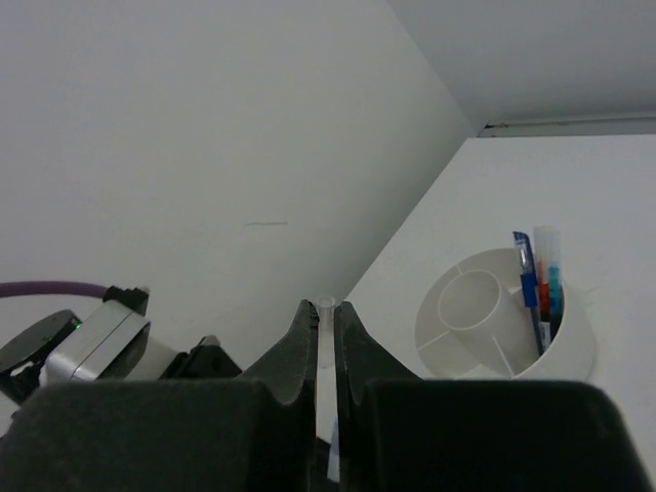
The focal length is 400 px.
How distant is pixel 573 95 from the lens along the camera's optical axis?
600 mm

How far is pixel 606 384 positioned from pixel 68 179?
683 mm

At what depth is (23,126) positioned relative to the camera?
20.76 inches

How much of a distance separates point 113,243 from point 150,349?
43.6cm

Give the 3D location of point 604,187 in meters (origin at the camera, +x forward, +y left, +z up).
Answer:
(0.476, -0.324, 0.074)

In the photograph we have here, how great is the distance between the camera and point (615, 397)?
34.0cm

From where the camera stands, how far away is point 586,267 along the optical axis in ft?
1.41

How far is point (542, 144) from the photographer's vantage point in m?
0.59

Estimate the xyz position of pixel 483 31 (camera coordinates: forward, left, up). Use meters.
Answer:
(0.614, -0.231, 0.334)

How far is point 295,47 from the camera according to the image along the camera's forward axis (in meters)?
0.65

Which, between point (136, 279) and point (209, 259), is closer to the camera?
point (136, 279)

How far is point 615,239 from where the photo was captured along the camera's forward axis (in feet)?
1.40

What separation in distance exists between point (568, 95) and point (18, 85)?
0.77 metres

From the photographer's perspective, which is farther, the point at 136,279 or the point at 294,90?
the point at 294,90

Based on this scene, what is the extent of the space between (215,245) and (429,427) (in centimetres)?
66.8

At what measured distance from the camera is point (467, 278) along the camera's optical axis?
38.0cm

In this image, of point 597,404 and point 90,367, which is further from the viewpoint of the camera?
point 90,367

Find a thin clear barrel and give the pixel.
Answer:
(326,303)
